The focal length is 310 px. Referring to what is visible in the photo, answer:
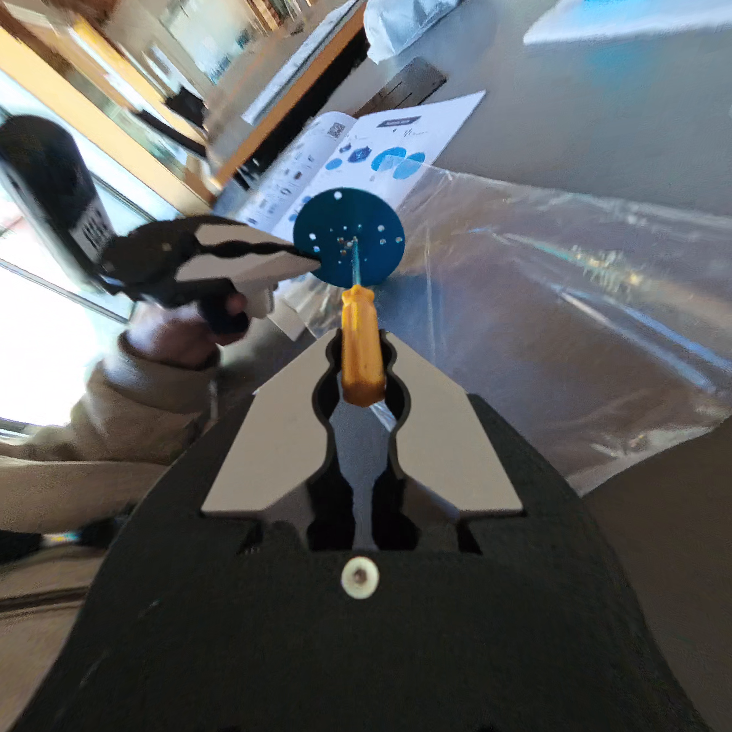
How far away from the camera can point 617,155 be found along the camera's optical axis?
0.175 metres

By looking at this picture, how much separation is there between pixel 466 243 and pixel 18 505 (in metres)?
0.347

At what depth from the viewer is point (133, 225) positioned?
3597mm

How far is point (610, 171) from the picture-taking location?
172 millimetres

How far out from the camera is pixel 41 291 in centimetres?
209.2

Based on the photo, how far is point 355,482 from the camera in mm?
180

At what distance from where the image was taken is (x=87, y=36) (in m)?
4.539

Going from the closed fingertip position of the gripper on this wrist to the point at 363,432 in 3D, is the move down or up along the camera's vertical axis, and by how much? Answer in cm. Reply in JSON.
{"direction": "down", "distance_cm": 5.7}

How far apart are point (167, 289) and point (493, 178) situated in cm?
24.6

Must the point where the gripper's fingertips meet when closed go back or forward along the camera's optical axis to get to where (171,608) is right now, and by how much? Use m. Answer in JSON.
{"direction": "back", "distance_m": 0.106}

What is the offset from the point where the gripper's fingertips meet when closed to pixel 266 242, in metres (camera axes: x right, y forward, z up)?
(-0.075, 0.080, 0.078)

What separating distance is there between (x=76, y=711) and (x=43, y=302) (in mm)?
2968

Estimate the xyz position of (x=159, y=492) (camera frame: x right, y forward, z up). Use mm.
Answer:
(-45, 67, -28)

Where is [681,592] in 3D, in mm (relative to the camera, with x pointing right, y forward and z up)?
(98, 96, -71)

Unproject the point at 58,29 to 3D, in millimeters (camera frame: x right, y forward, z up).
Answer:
(-4146, 4141, 4542)

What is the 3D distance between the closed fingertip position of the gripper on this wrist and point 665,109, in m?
0.209

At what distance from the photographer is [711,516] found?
99 millimetres

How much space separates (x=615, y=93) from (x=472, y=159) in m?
0.090

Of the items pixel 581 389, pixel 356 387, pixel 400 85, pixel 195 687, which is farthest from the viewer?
pixel 400 85

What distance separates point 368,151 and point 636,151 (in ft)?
0.920

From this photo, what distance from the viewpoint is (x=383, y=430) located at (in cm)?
18.4

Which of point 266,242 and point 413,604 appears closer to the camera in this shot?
point 413,604

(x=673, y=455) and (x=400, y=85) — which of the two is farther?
(x=400, y=85)

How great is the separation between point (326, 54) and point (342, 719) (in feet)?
3.770

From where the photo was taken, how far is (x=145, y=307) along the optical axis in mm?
258

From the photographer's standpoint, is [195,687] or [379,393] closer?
[195,687]

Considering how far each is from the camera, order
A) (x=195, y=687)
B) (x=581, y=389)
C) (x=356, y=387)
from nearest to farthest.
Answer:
(x=195, y=687) < (x=356, y=387) < (x=581, y=389)
